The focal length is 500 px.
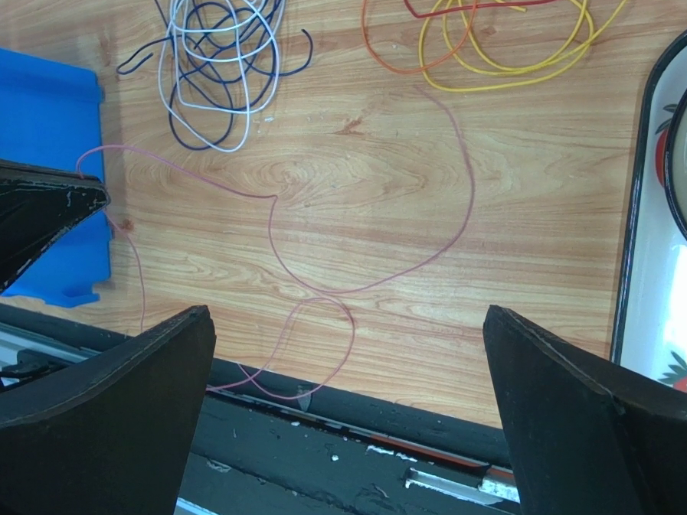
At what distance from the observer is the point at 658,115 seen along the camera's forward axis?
258mm

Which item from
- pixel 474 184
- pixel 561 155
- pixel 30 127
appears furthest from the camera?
pixel 30 127

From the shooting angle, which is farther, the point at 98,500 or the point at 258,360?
the point at 258,360

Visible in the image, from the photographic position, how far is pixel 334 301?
387 millimetres

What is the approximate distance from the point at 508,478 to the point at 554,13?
30.4cm

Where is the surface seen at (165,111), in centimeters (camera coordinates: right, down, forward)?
(-16.1, -13.2, 44.8)

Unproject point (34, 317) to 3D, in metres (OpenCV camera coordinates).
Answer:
(-0.383, 0.075, 0.612)

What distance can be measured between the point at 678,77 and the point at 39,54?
582 mm

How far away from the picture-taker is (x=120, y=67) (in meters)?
0.470

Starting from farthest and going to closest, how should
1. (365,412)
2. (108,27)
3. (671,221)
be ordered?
(108,27) → (365,412) → (671,221)

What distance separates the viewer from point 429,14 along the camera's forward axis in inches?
12.53

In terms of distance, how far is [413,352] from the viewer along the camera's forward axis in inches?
14.18

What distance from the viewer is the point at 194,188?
17.46 inches

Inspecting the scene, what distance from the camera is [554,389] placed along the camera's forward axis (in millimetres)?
96

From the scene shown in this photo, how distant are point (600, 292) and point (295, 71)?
0.264 metres

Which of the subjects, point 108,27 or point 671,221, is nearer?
point 671,221

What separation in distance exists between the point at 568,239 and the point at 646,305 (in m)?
0.056

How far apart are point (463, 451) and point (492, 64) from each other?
0.274 meters

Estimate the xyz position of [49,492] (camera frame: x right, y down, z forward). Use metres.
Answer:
(-0.042, 0.034, 0.070)

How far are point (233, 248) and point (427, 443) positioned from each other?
0.227 metres

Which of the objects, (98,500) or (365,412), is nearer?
(98,500)

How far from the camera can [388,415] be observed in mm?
394

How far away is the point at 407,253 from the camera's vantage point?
0.353 meters
